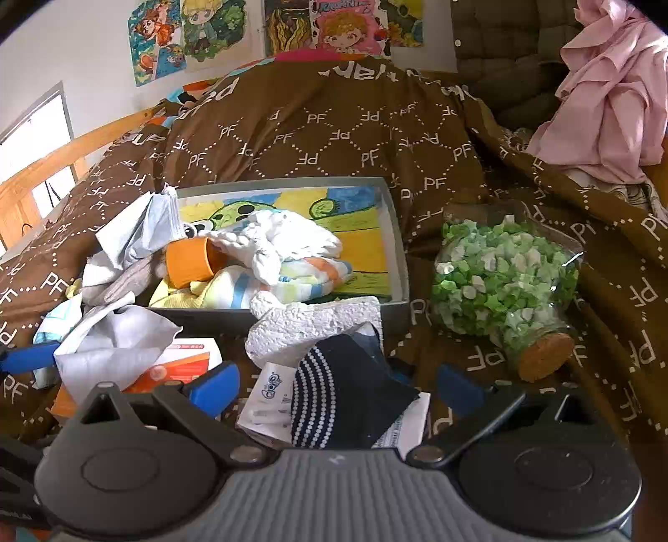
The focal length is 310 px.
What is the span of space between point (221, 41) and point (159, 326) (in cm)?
110.5

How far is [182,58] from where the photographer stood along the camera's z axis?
802 mm

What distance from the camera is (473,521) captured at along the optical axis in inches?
1.44

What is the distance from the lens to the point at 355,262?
32.1 cm

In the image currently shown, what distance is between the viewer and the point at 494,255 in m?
0.225

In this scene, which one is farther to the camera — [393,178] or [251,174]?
[251,174]

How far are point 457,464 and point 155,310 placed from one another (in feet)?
0.831

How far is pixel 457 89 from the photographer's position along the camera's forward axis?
531 millimetres

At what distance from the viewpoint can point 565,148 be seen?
1.074 ft

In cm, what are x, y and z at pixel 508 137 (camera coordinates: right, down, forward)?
(34.3, -30.6, 49.7)

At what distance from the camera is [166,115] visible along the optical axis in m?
0.730

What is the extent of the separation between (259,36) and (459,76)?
0.685 m

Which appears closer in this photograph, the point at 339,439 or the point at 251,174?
the point at 339,439

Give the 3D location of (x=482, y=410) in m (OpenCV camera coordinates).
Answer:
(0.038, 0.032, 0.071)

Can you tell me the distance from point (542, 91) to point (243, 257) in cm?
65.6

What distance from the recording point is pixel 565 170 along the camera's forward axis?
1.072 ft
